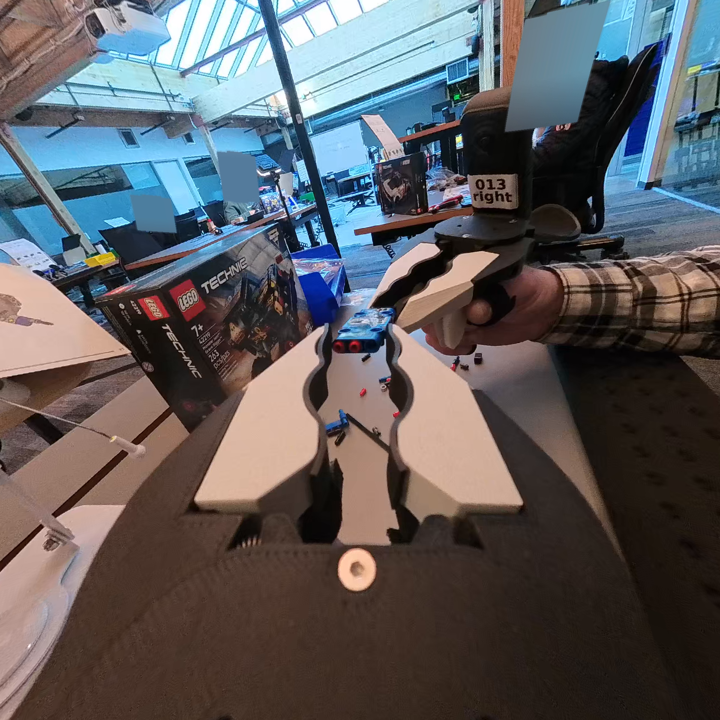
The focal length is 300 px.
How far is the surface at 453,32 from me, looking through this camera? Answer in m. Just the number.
4.73

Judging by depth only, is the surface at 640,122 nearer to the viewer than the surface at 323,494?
no

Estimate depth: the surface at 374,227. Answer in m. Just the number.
1.58

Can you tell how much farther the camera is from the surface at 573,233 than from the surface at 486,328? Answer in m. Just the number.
0.16

